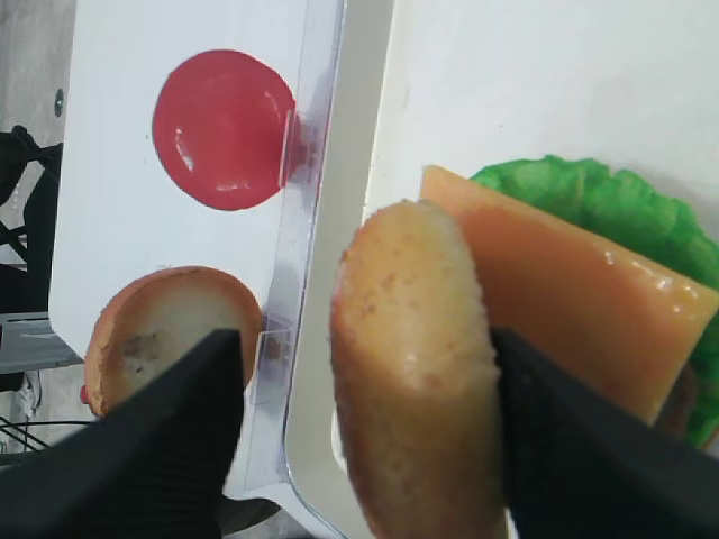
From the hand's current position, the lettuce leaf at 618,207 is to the right.
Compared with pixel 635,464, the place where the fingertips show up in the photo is higher.
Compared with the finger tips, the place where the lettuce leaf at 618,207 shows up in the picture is higher.
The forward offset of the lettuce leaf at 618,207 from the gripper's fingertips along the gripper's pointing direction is 5.9cm.
